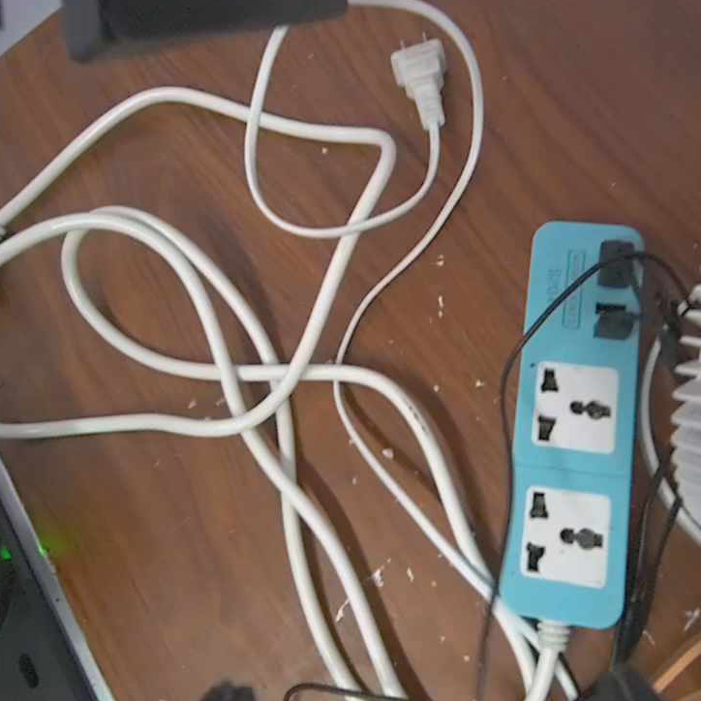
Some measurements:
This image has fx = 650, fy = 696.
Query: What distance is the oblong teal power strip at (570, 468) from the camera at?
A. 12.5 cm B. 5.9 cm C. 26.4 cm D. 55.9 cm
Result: C
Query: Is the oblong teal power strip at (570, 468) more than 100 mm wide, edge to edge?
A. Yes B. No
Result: B
